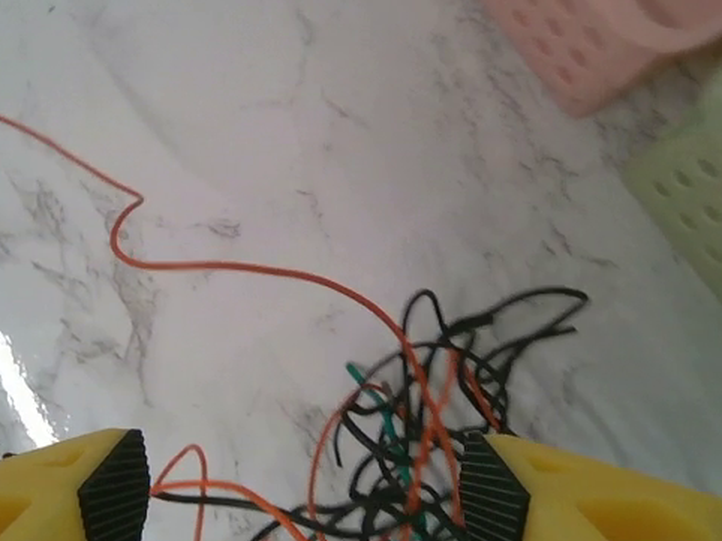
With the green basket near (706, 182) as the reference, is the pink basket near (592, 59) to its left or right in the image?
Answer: left
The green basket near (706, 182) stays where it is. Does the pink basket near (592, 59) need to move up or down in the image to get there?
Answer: down
